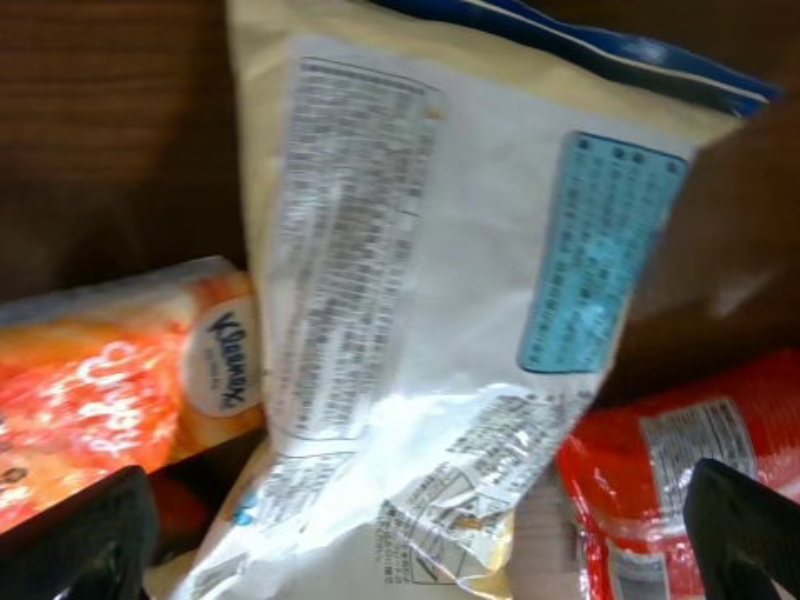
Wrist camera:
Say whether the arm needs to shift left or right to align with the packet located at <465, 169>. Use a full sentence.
Relative to the end effector, the packet located at <465, 169> falls on the right.

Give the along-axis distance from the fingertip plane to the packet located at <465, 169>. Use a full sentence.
The axial distance from the jaws to the packet located at <465, 169> is 5.4 centimetres.

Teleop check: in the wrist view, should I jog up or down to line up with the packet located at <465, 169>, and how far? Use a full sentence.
In the gripper frame, the vertical correction needed to align with the packet located at <465, 169> is 4.5 centimetres up.

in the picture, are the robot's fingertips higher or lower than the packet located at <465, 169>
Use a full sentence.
In the picture, the robot's fingertips appear lower than the packet located at <465, 169>.

